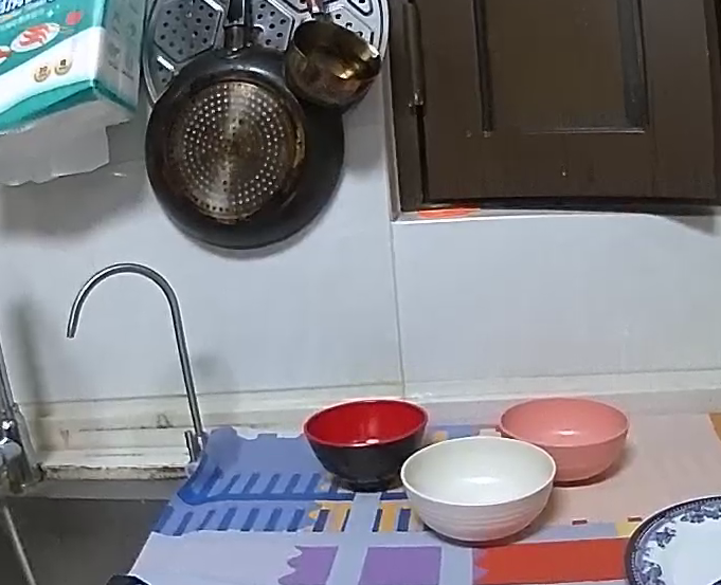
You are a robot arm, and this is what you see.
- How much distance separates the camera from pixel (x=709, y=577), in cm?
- ~39.6 centimetres.
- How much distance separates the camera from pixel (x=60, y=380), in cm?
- ~80.6 centimetres.
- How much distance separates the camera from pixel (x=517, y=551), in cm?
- ~47.7 centimetres.
